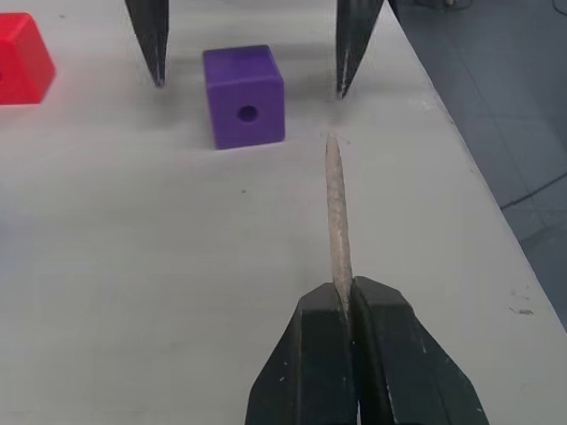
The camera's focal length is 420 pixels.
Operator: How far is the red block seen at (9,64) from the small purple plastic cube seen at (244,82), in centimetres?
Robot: 10.7 cm
